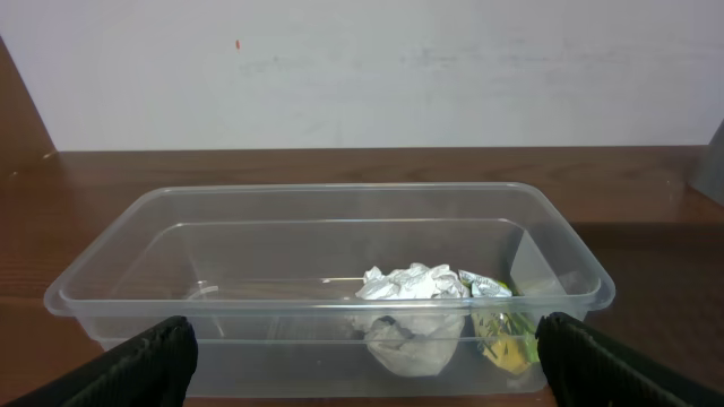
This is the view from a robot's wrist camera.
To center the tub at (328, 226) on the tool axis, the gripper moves 1 inch left and 3 inches down.
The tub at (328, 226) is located 9 inches from the end effector's fingertips.
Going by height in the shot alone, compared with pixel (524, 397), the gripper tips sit higher.
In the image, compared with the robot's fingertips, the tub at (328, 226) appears higher.
